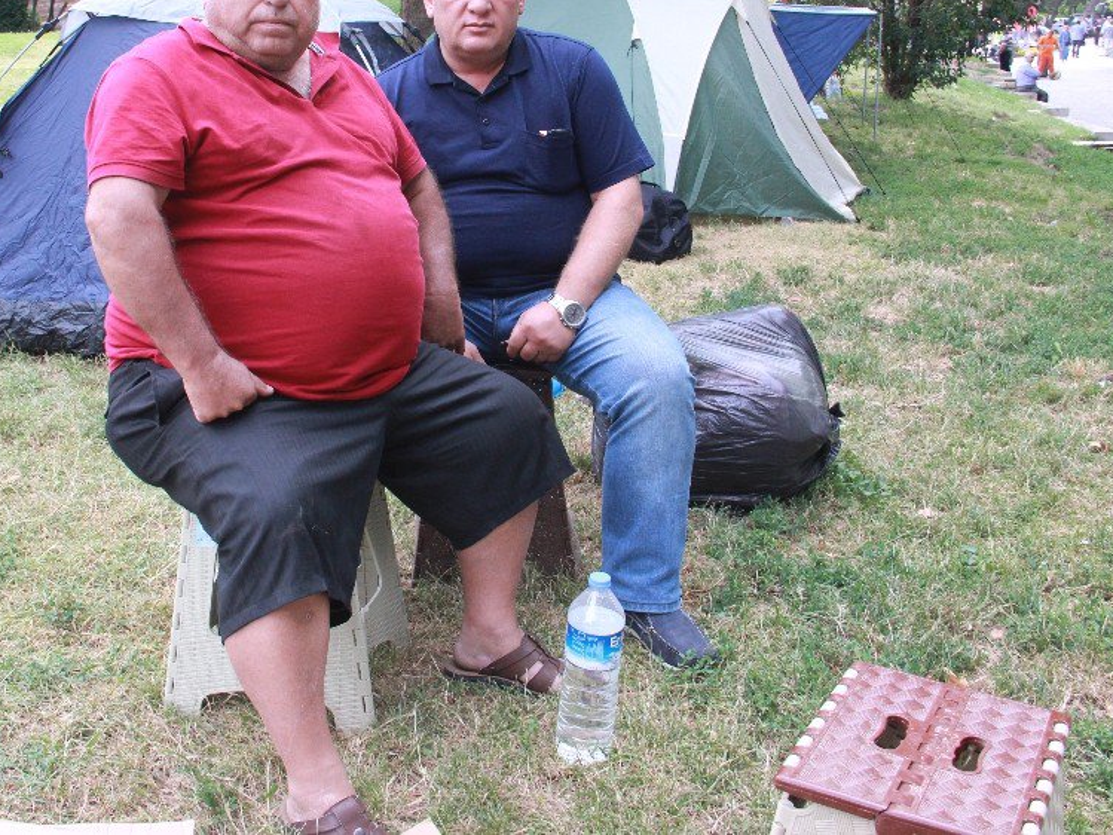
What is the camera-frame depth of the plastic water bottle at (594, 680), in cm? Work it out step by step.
Edge pixels: (601, 571), (581, 765)
Actual size parallel to the image plane ≈ 38.2 cm
Size in pixels = √((601 - 581)² + (765 - 571)²) = 195 px
Focal length ≈ 1190 px
Depth = focal length × actual size / size in pixels = 1190 × 38.2 / 195 = 233.1 cm
